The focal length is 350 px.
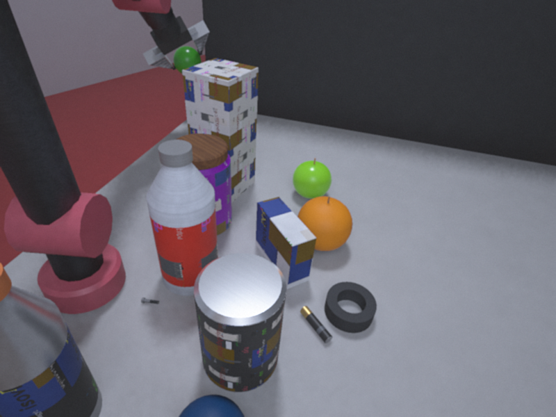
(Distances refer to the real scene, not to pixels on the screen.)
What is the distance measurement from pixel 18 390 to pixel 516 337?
0.456 meters

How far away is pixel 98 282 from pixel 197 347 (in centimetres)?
12.4

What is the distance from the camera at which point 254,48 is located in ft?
2.575

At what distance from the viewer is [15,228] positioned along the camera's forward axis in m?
0.316

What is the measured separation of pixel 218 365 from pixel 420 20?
69.8 centimetres

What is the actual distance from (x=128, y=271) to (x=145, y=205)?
0.132m

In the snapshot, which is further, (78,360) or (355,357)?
(355,357)

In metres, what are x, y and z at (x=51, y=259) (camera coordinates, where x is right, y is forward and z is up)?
(-0.223, 0.347, -0.050)

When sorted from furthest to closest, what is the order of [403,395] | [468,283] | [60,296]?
[468,283], [60,296], [403,395]

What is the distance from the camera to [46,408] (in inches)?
9.47

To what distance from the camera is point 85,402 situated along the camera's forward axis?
273mm

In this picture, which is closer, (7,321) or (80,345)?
(7,321)

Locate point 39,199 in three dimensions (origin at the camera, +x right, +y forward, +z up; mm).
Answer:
(-202, 298, 8)

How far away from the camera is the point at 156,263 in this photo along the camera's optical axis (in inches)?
17.26

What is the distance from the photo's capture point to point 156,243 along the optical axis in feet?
1.221

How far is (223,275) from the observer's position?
11.27 inches

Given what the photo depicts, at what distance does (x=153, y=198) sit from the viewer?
1.097 ft

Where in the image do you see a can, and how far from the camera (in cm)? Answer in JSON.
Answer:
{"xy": [240, 320], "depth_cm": 25.6}

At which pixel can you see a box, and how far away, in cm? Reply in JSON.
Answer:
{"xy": [226, 112], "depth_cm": 45.7}

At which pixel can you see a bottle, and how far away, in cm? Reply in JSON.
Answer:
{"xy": [182, 217], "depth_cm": 33.4}
